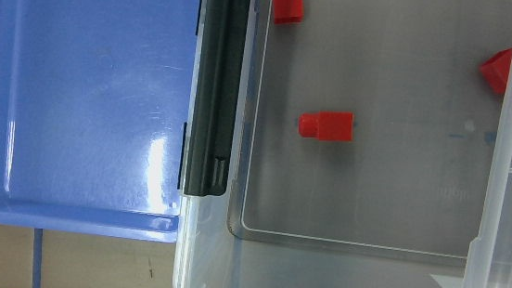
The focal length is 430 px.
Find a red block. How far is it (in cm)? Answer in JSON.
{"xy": [326, 125], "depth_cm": 46.2}
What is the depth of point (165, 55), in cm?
49.8
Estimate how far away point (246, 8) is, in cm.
33.3
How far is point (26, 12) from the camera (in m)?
0.49
